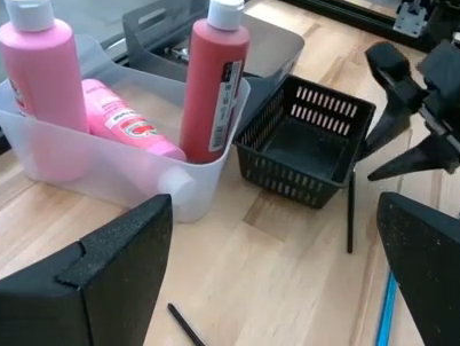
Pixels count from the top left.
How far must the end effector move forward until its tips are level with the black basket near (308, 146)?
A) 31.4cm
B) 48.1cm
A
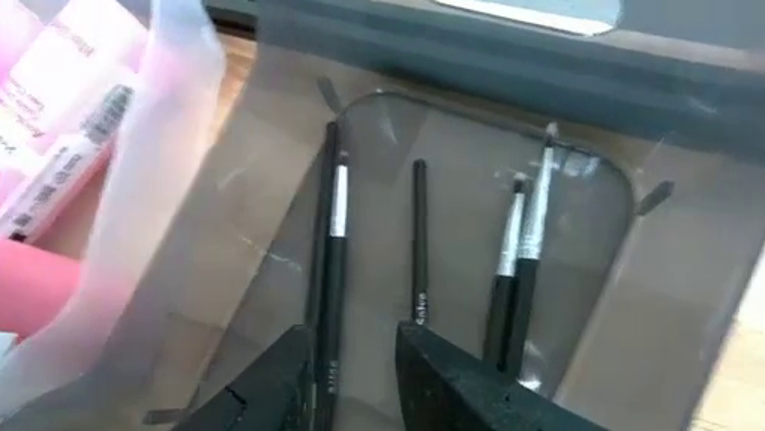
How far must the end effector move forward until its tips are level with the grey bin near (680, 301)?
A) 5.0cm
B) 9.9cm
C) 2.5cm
A
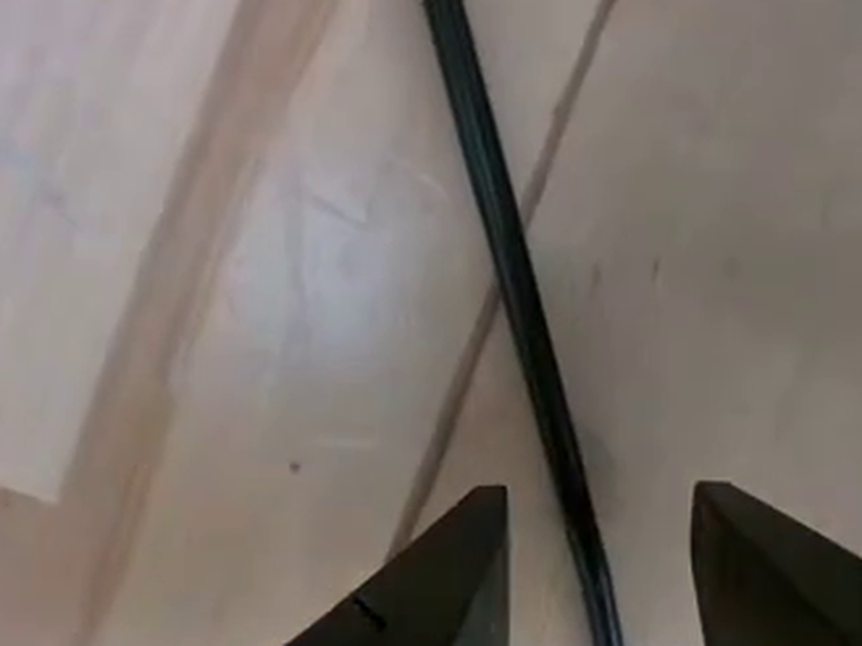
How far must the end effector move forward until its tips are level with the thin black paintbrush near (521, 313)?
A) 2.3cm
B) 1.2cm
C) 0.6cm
A
